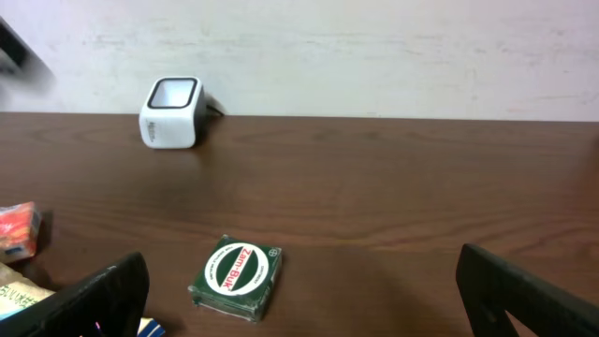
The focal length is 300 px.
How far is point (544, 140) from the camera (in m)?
0.509
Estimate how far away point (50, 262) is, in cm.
30.2
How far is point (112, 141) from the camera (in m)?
0.524
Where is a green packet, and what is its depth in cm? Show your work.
Position in the image: (231, 286)
Edge pixels: (224, 313), (244, 242)
Size in the image = √((244 − 224)² + (313 − 242)²) = 74 px
Actual size ≈ 6.3 cm
Distance from the camera = focal length × actual size / size in the image = 300 × 6.3 / 74 = 25.5 cm
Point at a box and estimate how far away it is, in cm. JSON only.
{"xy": [20, 216], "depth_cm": 32.2}
